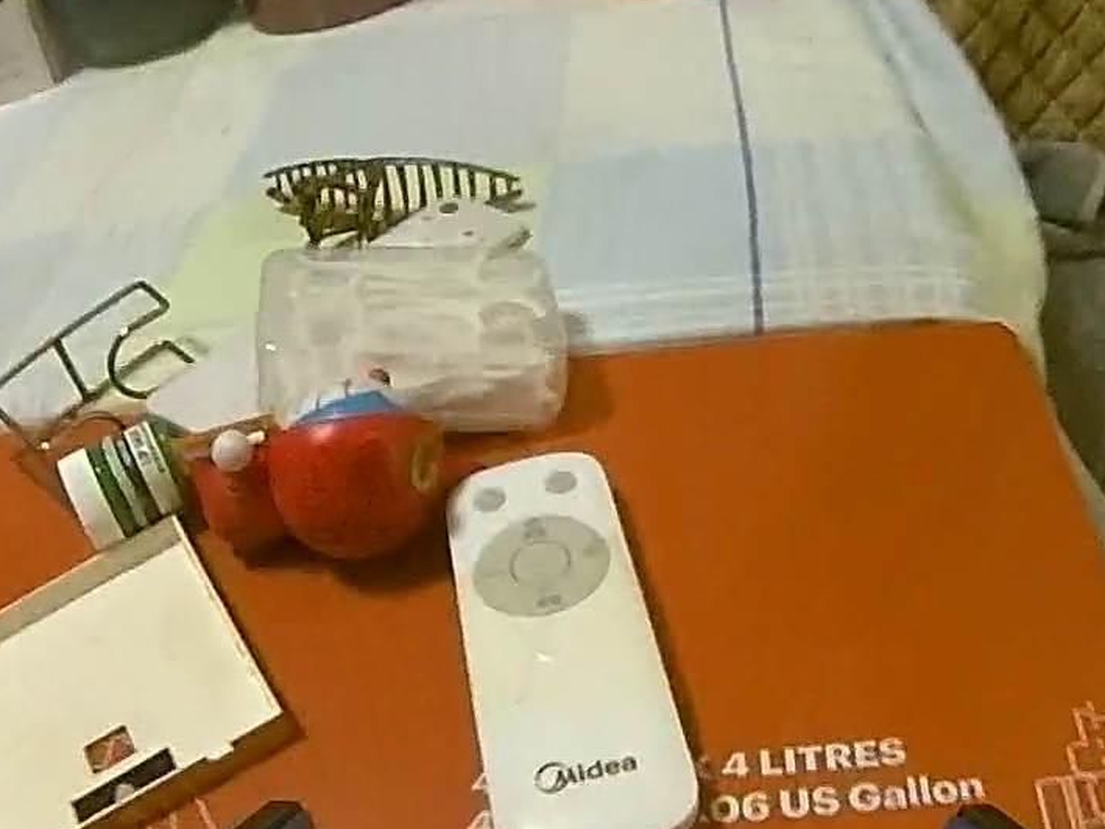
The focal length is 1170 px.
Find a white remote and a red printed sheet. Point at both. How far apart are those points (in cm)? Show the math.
White remote: at (564, 658), depth ≈ 25.0 cm
Red printed sheet: at (790, 463), depth ≈ 30.6 cm
Gap in the image plane ≈ 7.3 cm
Depth gap = 30.6 - 25.0 = 5.6 cm
Straight-line distance = √(gap in the image plane² + depth gap²) = √(7.3² + 5.6²) = 9.2 cm
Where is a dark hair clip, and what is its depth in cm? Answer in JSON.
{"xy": [385, 194], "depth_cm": 40.7}
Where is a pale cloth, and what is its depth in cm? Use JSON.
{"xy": [479, 89], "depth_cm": 49.9}
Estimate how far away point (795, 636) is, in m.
0.266
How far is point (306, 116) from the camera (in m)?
0.507
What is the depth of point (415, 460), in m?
0.278
